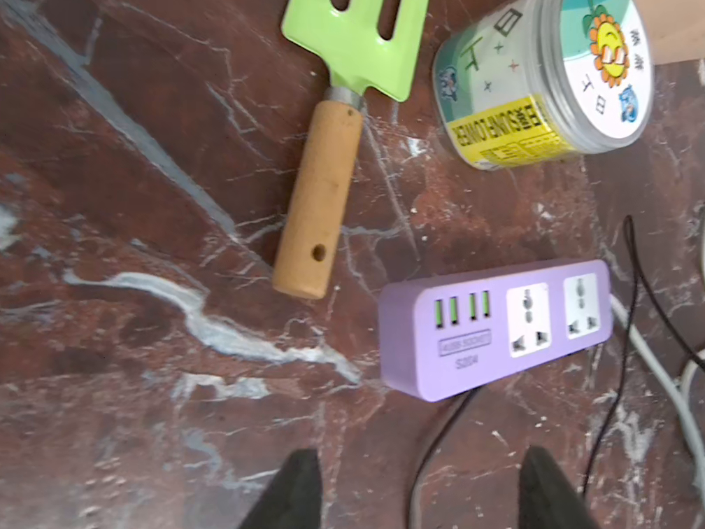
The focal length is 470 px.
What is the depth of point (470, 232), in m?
0.28
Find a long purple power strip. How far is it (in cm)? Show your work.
Position in the image: (496, 328)
Opposite edges: (487, 271), (501, 377)
Size in the image = √((501 − 487)² + (377 − 271)²) = 107 px
Physical size ≈ 5.2 cm
Depth = focal length × physical size / size in the image = 470 × 5.2 / 107 = 22.8 cm
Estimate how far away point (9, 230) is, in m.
0.15
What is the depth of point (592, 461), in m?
0.33
